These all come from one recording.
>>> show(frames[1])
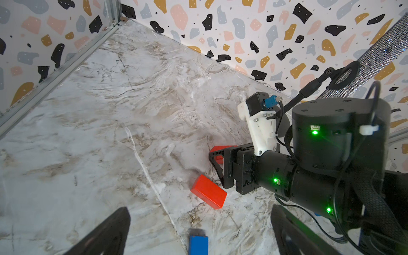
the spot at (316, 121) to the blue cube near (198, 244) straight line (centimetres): 23.3
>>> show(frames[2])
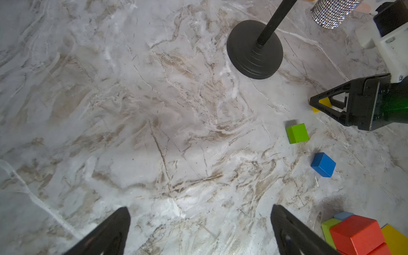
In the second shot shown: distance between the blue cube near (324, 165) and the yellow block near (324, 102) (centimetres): 11.9
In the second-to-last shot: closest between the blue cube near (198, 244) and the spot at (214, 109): blue cube near (198, 244)
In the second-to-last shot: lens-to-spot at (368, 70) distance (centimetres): 25.3
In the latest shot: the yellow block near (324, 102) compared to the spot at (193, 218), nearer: spot at (193, 218)
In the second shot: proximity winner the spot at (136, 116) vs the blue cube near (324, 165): spot at (136, 116)
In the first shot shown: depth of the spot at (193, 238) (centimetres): 23.5
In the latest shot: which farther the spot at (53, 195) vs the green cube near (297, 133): green cube near (297, 133)
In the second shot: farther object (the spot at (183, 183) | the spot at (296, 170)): spot at (296, 170)
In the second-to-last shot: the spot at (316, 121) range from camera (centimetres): 13.0
